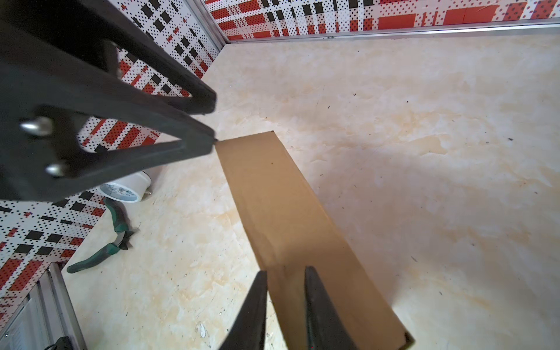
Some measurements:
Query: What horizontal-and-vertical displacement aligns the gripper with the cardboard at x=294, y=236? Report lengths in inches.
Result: 0.3 to the right, 0.2 up
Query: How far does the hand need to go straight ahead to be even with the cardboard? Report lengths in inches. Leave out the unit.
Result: 0.9
